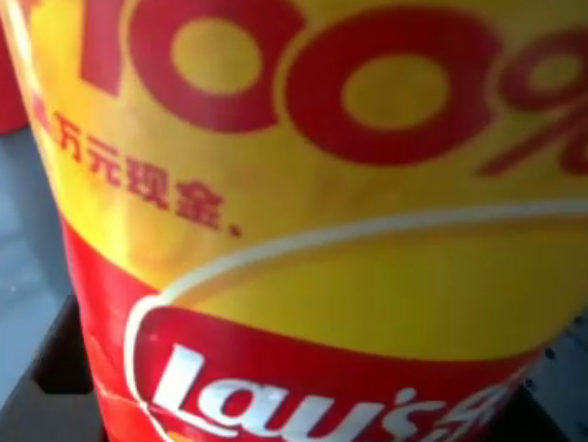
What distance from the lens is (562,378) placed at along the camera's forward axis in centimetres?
23.6

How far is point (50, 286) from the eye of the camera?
0.318 metres

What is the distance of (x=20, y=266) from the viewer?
0.330 meters

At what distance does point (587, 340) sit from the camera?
219 mm

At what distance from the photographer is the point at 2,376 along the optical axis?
273mm

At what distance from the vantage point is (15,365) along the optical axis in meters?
0.279
